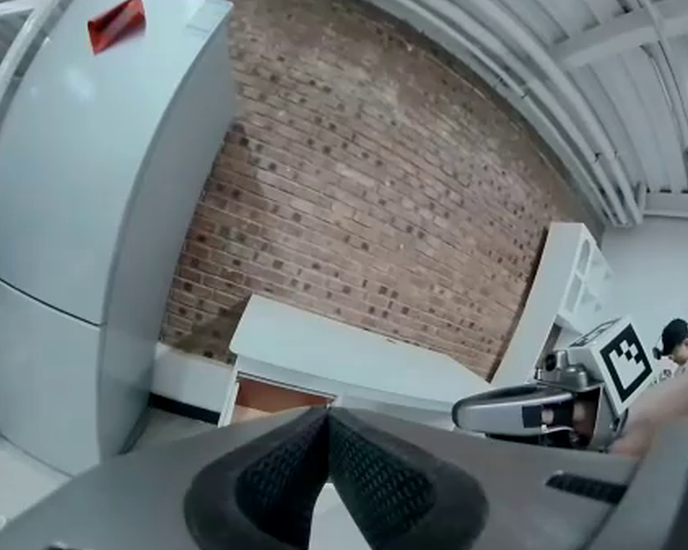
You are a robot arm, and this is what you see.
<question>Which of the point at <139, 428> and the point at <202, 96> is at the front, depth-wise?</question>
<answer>the point at <202, 96></answer>
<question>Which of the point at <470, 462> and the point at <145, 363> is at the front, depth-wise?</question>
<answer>the point at <470, 462></answer>
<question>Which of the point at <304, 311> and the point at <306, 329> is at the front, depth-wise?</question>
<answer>the point at <306, 329></answer>
